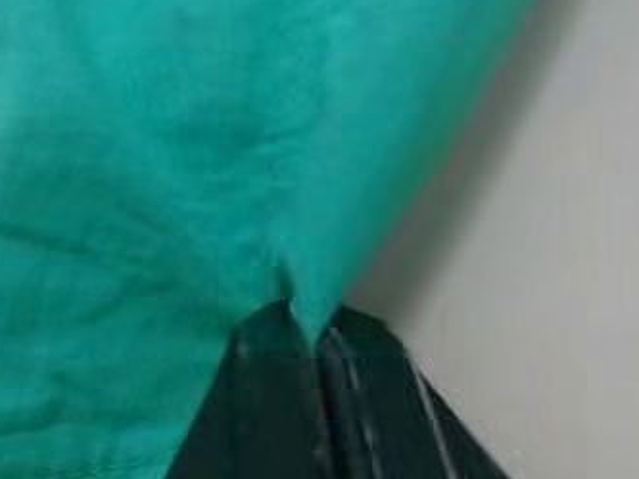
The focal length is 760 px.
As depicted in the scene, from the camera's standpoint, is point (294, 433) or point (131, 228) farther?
point (131, 228)

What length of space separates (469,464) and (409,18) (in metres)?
0.05

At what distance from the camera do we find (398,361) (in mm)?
77

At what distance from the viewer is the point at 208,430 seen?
0.221 feet

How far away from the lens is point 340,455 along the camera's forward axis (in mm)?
68

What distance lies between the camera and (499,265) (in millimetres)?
94

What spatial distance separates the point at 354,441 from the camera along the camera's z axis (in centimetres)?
6.8

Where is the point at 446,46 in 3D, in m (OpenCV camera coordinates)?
(0.014, -0.021, 0.086)

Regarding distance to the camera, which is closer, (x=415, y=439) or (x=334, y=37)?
(x=415, y=439)

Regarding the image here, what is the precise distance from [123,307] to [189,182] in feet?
0.06

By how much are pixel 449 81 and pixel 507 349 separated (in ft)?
0.10

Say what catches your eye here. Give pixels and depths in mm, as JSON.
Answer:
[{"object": "shorts", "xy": [48, 133], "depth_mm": 88}]

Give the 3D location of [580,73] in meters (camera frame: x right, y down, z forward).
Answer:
(0.032, -0.020, 0.098)

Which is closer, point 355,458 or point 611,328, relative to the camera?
point 355,458

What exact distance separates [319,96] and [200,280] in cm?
2.7

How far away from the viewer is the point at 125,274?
91mm

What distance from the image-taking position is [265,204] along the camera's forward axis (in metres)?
0.09

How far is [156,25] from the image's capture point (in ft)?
0.32
